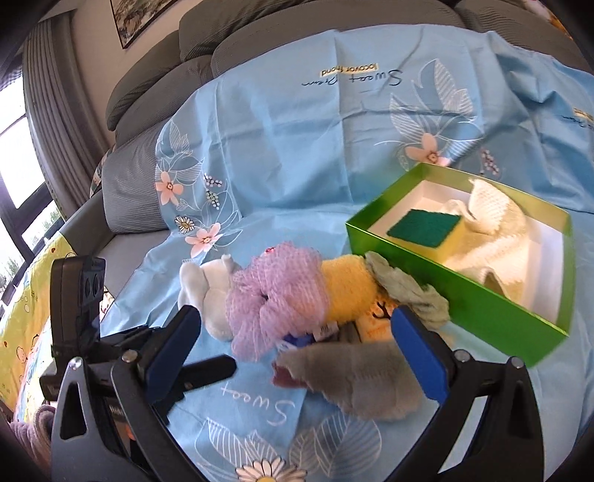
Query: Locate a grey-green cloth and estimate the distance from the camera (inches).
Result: x=408, y=293, 6.7 in
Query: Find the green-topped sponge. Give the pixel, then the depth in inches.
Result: x=423, y=223, 10.2 in
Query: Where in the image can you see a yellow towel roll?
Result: x=348, y=293
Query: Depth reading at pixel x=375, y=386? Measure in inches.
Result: 5.5
